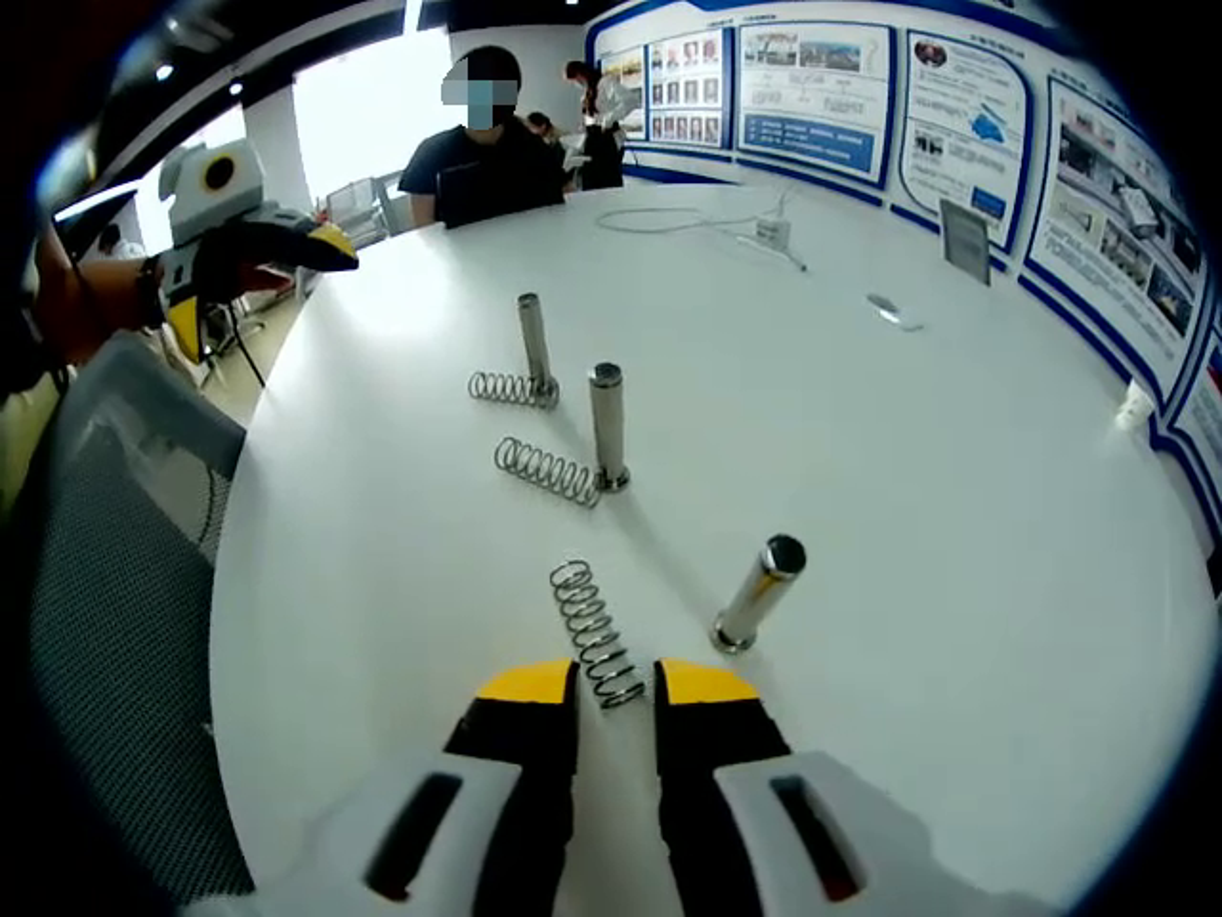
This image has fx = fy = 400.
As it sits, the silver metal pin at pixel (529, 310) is 5.6 cm tall.
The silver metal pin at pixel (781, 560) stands 5.8 cm high.
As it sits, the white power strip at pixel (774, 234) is 3.5 cm tall.
